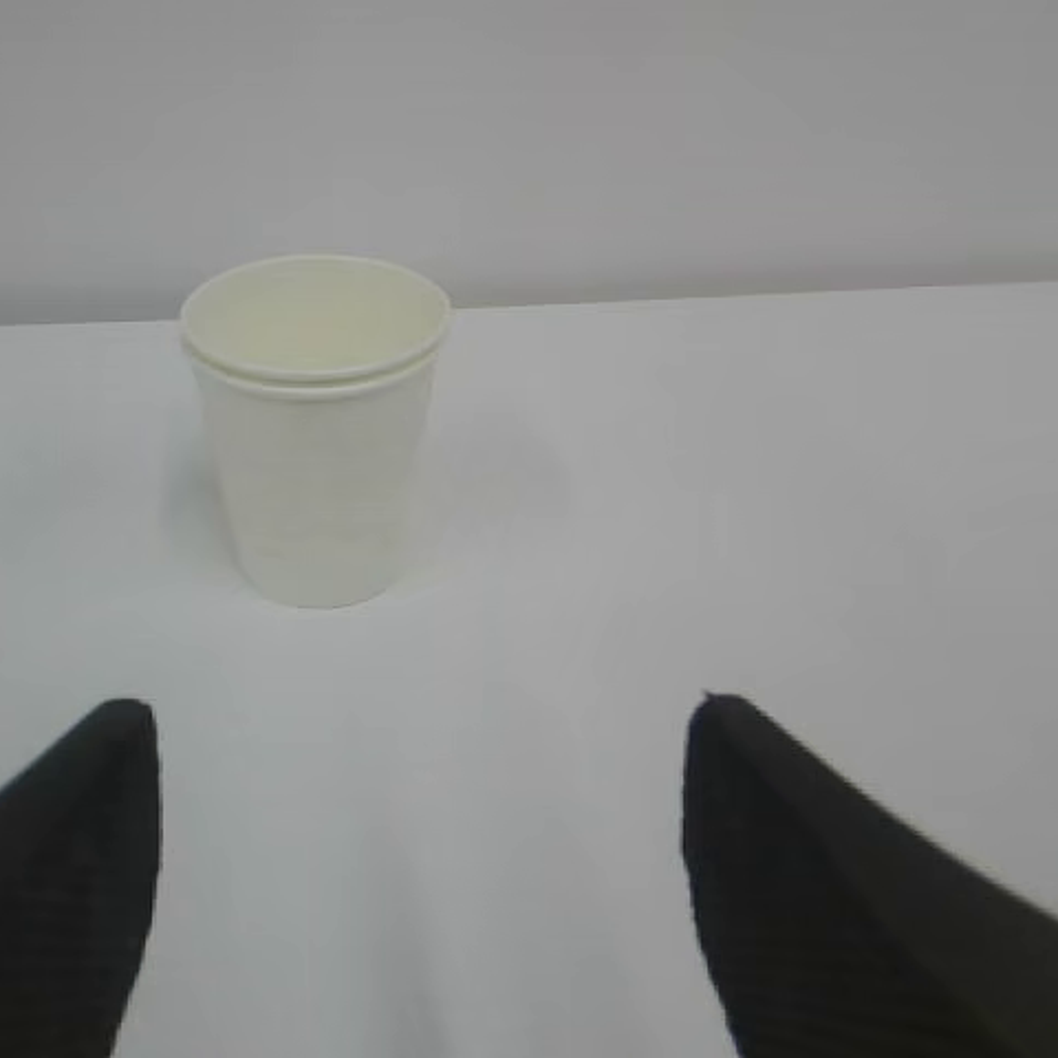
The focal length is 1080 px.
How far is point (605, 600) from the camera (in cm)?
32.8
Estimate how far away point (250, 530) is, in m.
0.312
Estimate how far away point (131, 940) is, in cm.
9.8
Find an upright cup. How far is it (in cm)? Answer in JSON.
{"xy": [314, 428], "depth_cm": 27.6}
